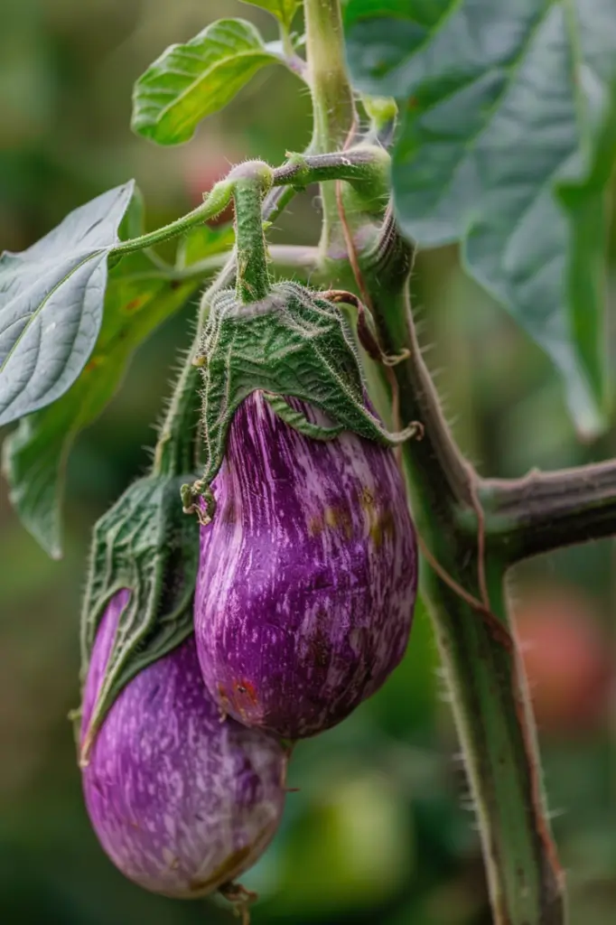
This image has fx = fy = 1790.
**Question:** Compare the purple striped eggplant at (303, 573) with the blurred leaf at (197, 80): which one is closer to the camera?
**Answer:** The purple striped eggplant

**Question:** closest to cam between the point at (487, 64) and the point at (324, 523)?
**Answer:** The point at (487, 64)

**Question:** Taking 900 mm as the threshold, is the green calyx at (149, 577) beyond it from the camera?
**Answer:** No

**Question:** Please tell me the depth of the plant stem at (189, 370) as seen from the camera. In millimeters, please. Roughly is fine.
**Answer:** 542 mm

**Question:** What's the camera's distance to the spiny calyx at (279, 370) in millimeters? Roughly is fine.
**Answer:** 481 mm

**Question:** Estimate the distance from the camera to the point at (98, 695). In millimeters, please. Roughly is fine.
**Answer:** 549 mm

